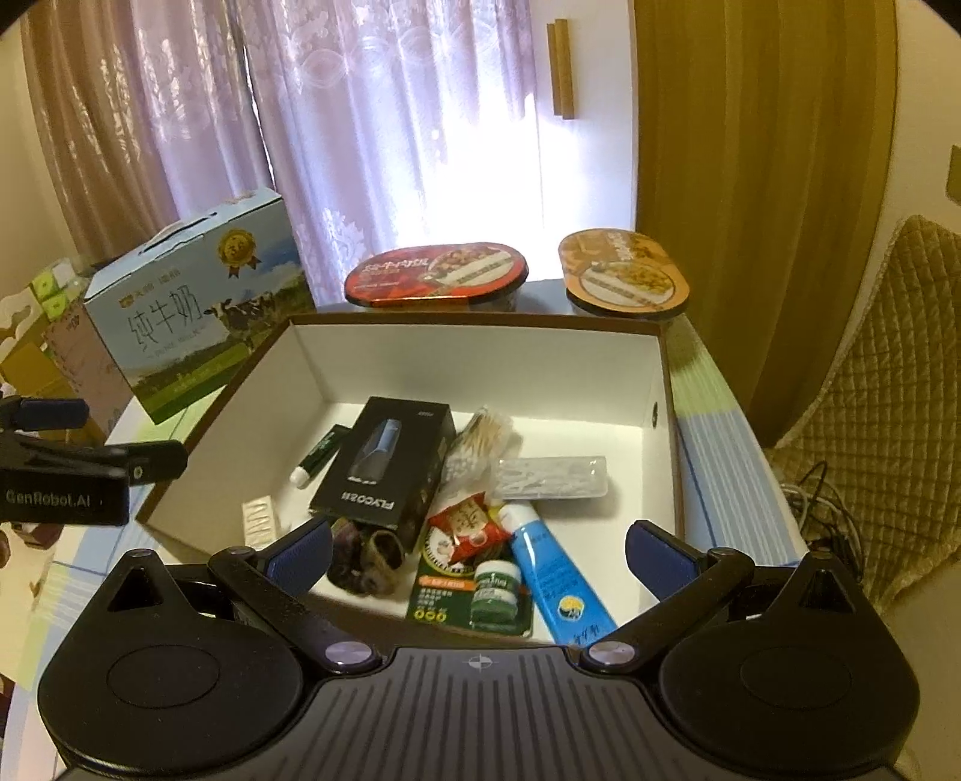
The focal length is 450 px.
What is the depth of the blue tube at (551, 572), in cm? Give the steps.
Real span ≈ 3.6 cm
Edges: (527, 588), (571, 559)
Span in the image = √((571 − 527)² + (588 − 559)²) = 53 px
Distance = focal length × real span / span in the image = 450 × 3.6 / 53 = 30.6 cm
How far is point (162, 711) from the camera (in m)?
0.036
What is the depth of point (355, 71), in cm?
100.3
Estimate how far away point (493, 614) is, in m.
0.278
